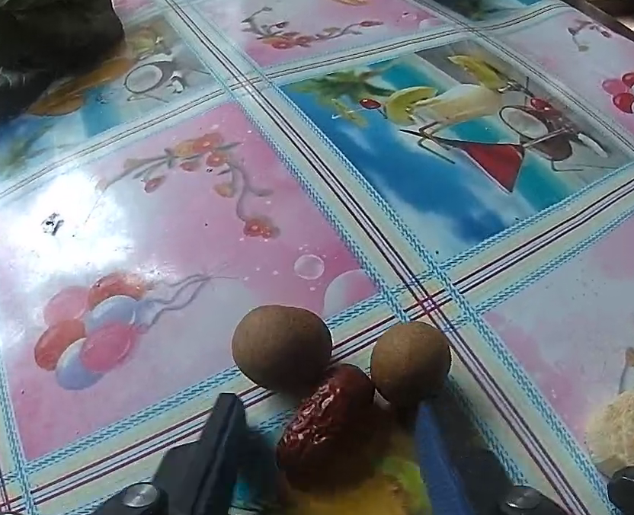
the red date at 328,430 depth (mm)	111
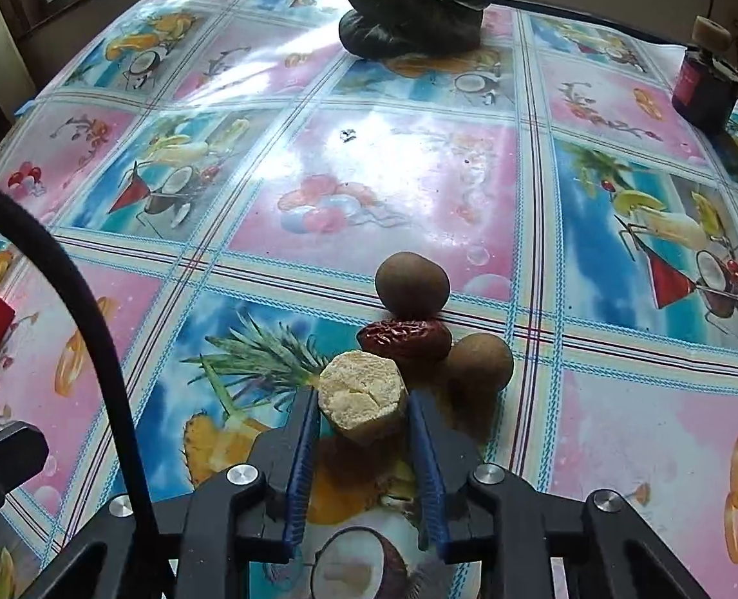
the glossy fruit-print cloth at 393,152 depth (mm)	203
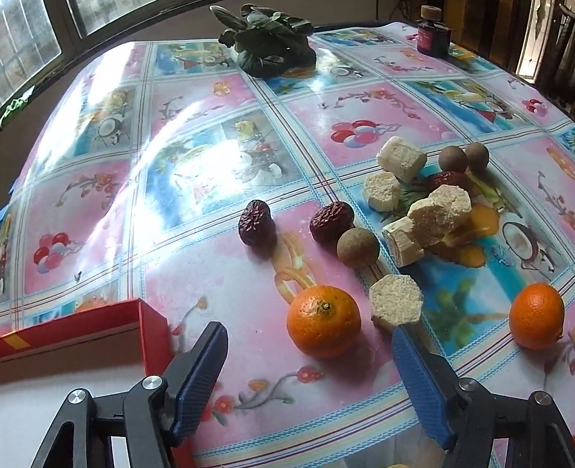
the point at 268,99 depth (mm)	286
